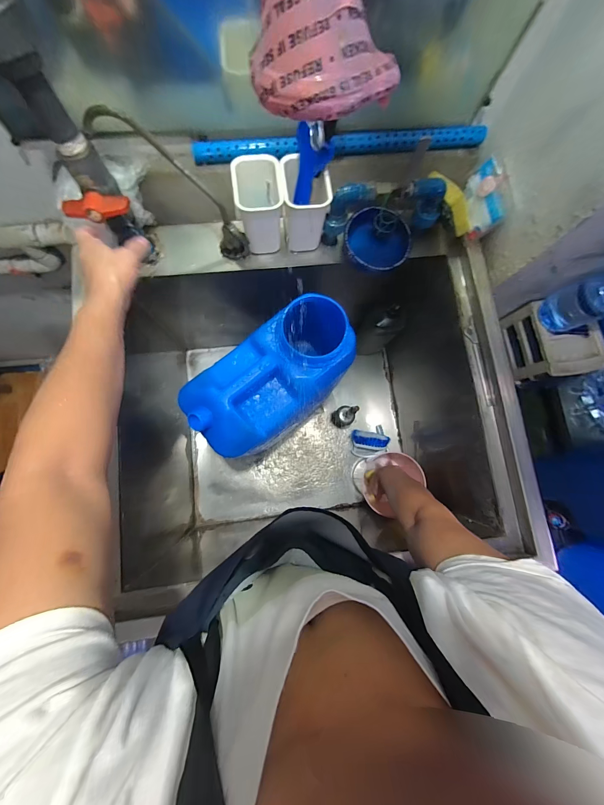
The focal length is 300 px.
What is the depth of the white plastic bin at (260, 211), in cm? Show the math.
Endpoints: (253, 155), (265, 255)
Actual size ≈ 16.5 cm
Apparent size = √((265 - 253)² + (255 - 155)²) = 101 px
Depth = focal length × actual size / apparent size = 300 × 16.5 / 101 = 49.0 cm
